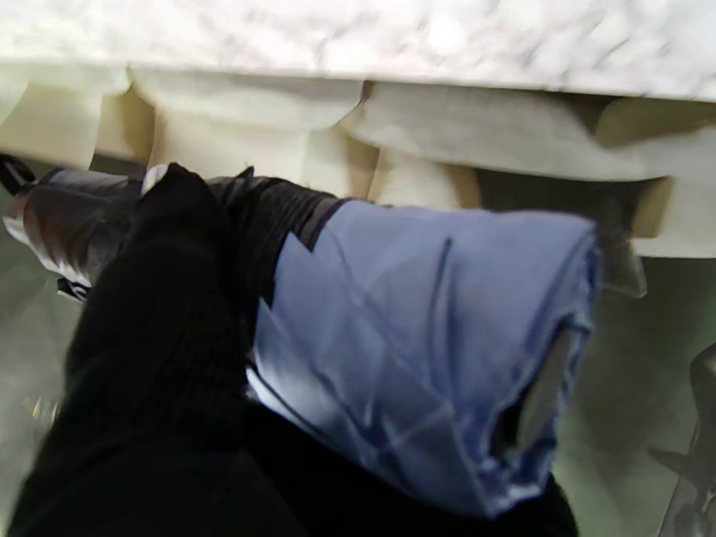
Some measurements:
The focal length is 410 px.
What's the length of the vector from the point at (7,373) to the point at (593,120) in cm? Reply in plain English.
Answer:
They're about 116.0 cm apart.
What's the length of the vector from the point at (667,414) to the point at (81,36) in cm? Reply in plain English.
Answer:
They're about 89.4 cm apart.
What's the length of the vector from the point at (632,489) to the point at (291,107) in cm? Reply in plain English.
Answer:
They're about 77.0 cm apart.
